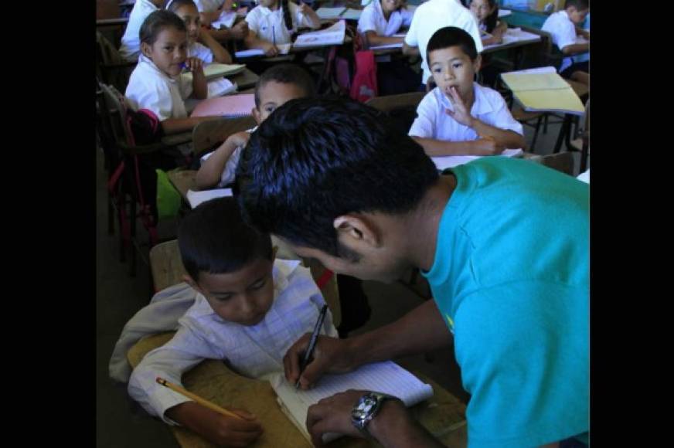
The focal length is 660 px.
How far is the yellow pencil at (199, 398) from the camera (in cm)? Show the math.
Edges: (156, 378), (239, 419)
True size across the view ≈ 15.8 cm
Size in pixels = √((239 - 156)² + (419 - 378)²) = 93 px
Depth = focal length × true size / size in pixels = 660 × 15.8 / 93 = 112.1 cm
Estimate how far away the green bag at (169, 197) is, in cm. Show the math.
Edges: (162, 170), (162, 219)
True size across the view ≈ 18.6 cm
Size in pixels = 219 - 170 = 49 px
Depth = focal length × true size / size in pixels = 660 × 18.6 / 49 = 250.5 cm
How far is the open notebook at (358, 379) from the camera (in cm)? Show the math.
Edges: (284, 413), (410, 372)
True size across the view ≈ 24.2 cm
Size in pixels = √((410 - 284)² + (413 - 372)²) = 133 px
Depth = focal length × true size / size in pixels = 660 × 24.2 / 133 = 120.1 cm
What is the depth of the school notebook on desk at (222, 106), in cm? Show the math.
Edges: (194, 107), (254, 104)
True size across the view ≈ 28.7 cm
Size in pixels = √((254 - 194)² + (107 - 104)²) = 60 px
Depth = focal length × true size / size in pixels = 660 × 28.7 / 60 = 315.7 cm
